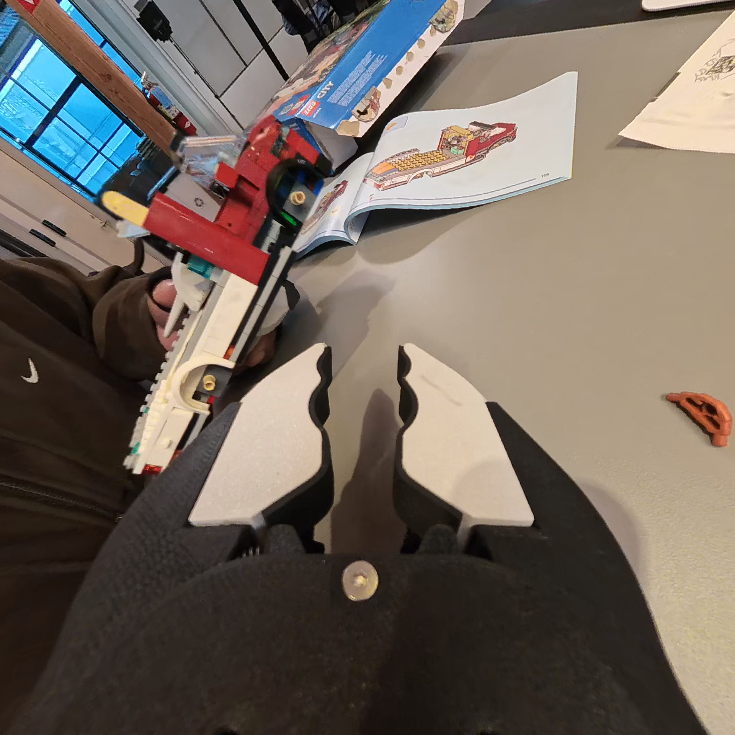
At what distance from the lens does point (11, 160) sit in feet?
8.84

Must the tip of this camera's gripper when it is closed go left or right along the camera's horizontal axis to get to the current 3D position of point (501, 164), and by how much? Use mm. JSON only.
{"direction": "right", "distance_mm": 102}

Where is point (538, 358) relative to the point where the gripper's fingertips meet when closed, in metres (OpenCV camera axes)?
(0.086, 0.004, 0.008)

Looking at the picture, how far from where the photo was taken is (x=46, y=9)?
1.76 meters

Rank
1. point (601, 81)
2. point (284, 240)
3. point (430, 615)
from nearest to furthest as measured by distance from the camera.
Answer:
point (430, 615) < point (284, 240) < point (601, 81)

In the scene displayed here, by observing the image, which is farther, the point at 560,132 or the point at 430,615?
the point at 560,132

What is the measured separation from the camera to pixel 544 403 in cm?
14.1

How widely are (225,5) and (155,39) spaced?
1.11 metres

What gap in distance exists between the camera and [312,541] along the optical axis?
0.17 meters

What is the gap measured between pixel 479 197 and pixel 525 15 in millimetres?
293

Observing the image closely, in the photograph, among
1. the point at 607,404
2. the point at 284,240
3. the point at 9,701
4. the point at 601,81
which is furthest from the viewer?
the point at 601,81

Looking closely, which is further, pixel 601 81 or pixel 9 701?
pixel 601 81

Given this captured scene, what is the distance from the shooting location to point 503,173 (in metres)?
0.23

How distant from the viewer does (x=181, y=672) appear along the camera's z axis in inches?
1.61

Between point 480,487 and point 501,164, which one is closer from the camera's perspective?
point 480,487

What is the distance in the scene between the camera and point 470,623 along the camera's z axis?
45 mm

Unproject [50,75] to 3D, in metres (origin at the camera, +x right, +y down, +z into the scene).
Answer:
(-3.494, -3.215, 3.401)

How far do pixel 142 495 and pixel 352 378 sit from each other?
0.15 metres

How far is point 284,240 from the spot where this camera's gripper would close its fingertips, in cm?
6.7

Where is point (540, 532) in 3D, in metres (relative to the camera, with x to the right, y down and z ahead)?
(0.034, 0.032, 0.060)

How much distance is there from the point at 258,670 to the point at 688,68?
31.2 centimetres

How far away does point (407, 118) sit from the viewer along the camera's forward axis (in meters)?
0.30

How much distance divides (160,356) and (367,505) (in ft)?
0.95

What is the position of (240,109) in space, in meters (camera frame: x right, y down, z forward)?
(-1.919, -3.894, 4.650)

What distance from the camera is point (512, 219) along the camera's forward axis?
206 millimetres

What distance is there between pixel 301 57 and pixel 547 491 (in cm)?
569.7

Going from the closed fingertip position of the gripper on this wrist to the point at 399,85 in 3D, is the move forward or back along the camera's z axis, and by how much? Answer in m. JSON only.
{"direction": "forward", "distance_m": 0.192}
